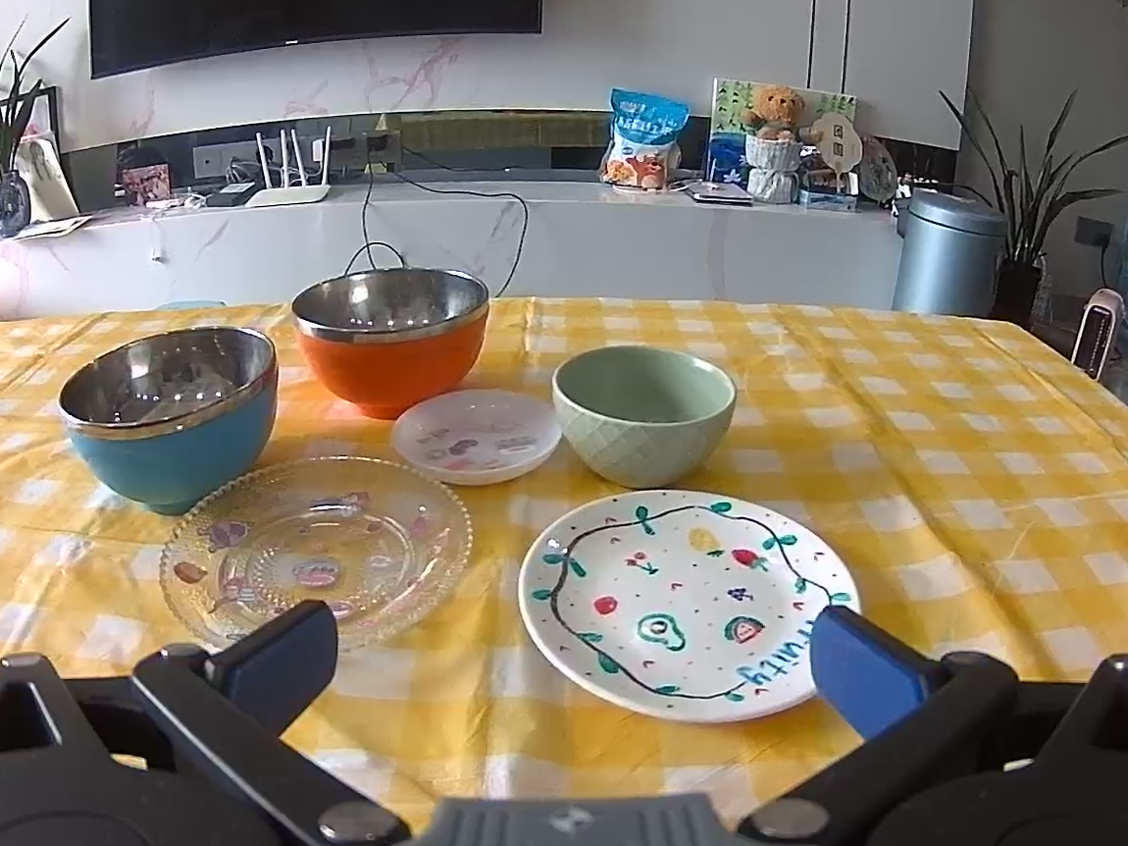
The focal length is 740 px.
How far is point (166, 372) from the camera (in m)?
0.40
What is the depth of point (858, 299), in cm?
178.1
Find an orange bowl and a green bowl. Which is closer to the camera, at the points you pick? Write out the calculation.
Orange bowl: at (388, 342), depth ≈ 41.8 cm
Green bowl: at (628, 425), depth ≈ 36.2 cm
Depths: 36.2 < 41.8
Closer: green bowl
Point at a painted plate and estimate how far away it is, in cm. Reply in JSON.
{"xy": [361, 536], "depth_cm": 35.9}
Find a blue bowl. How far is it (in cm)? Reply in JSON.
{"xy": [171, 430], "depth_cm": 31.8}
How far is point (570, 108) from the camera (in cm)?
178.0
